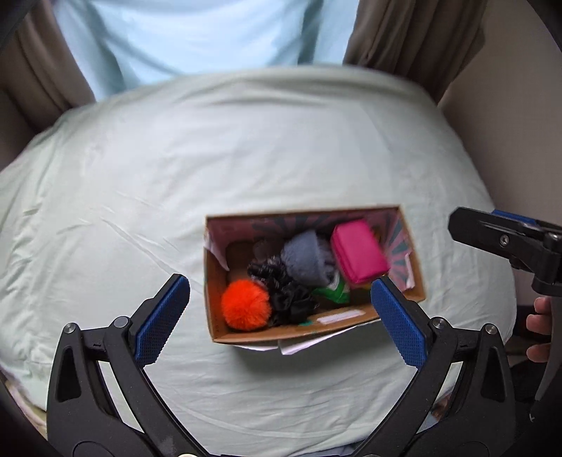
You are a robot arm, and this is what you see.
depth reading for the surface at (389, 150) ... 497mm
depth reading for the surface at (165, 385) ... 252mm
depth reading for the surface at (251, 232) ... 338mm
